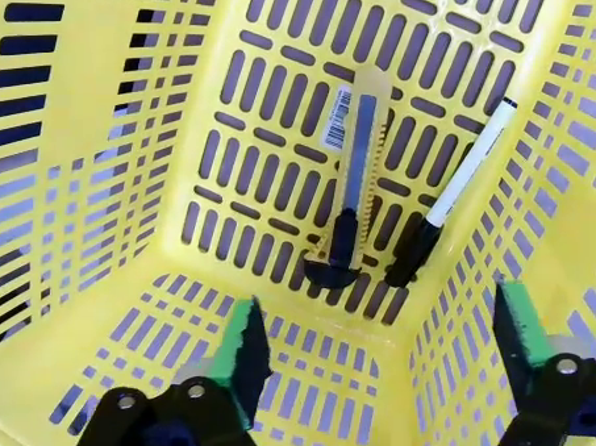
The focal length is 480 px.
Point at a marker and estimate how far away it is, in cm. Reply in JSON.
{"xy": [422, 240], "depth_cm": 28.8}
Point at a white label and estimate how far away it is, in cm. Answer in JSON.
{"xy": [336, 130], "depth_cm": 28.5}
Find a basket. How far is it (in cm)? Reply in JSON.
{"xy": [162, 9], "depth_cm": 21.3}
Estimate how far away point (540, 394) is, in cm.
8.7
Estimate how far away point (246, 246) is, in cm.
31.6
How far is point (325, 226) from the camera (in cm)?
30.4
